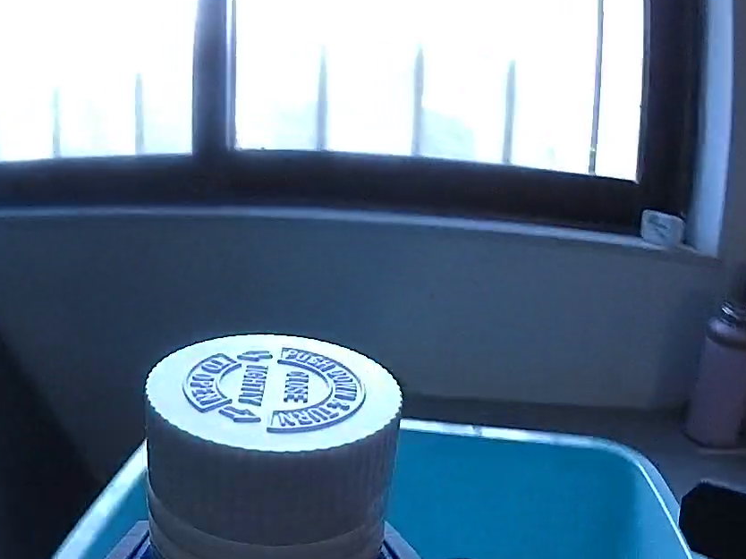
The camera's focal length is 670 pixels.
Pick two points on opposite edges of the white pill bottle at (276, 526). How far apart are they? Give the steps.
True span ≈ 3.7 cm
Endpoints: (149, 526), (383, 526)
Span in pixels = 383 - 149 = 234 px
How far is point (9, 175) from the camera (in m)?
0.982
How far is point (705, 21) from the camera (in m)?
0.769
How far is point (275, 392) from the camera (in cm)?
10.2
